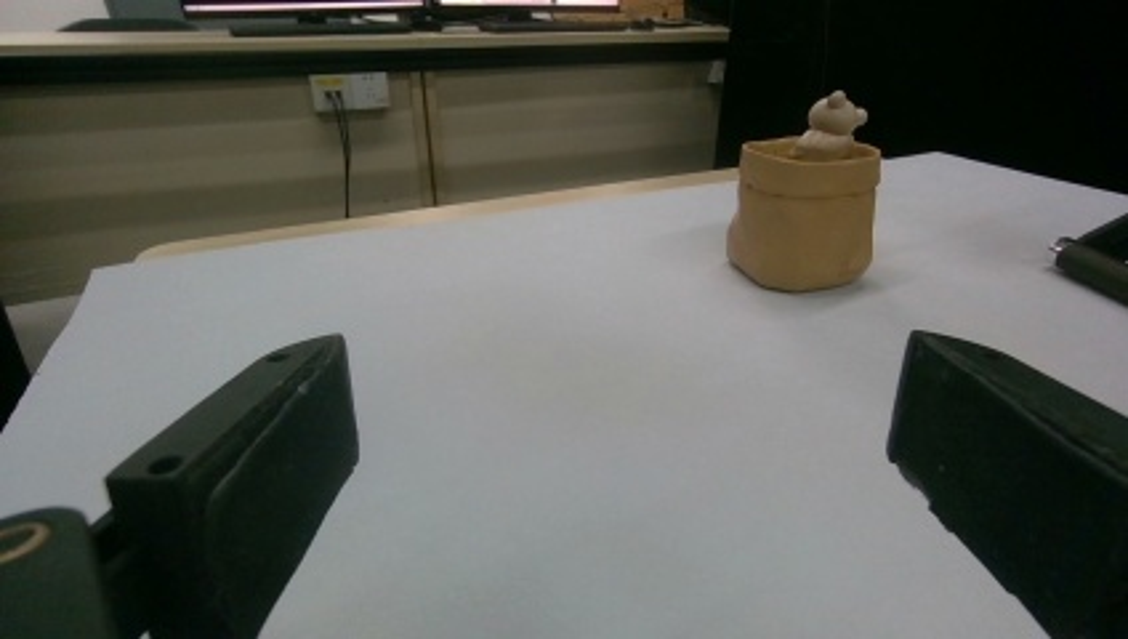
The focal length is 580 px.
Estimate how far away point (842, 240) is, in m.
0.328
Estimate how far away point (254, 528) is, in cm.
6.5
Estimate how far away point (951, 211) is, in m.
0.475
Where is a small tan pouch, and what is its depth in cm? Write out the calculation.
Pixel: (802, 214)
Edges: (740, 208), (872, 222)
Apparent span = √((872 − 740)² + (222 − 208)²) = 133 px
Real span ≈ 7.5 cm
Depth = focal length × real span ÷ apparent span = 580 × 7.5 ÷ 133 = 32.7 cm
